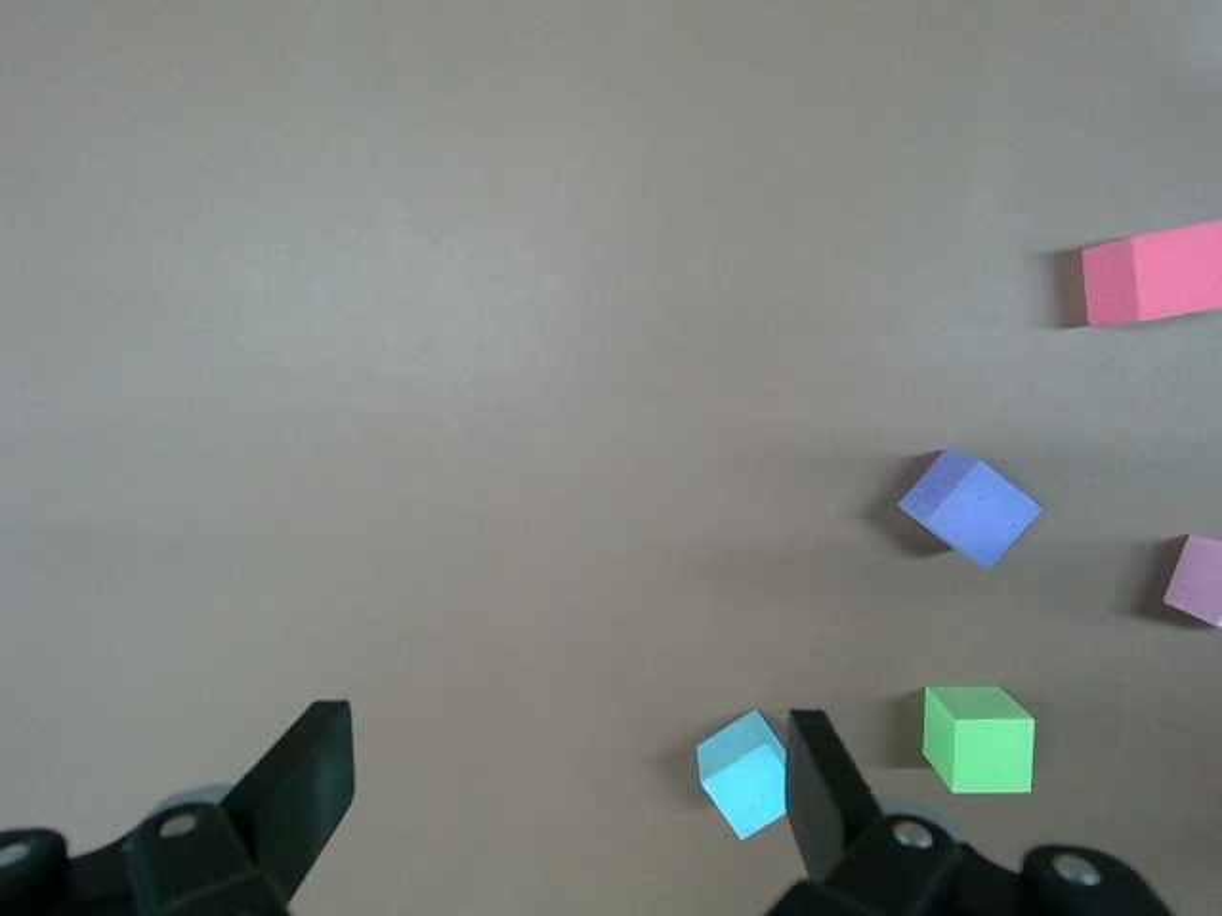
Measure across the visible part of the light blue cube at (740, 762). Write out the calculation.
Physical size ~ 8.1 cm
Endpoints: (719, 729), (777, 819)
Size in the image = sqrt((777 - 719)**2 + (819 - 729)**2) = 107 px
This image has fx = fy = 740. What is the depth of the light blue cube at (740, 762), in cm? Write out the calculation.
Distance = focal length * physical size / size in the image = 740 * 8.1 / 107 = 56.0 cm
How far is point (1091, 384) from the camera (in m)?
0.583
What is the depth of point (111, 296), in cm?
59.7
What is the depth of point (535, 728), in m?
0.633
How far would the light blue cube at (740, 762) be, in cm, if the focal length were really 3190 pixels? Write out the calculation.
Distance = focal length * physical size / size in the image = 3190 * 8.1 / 107 = 241.5 cm
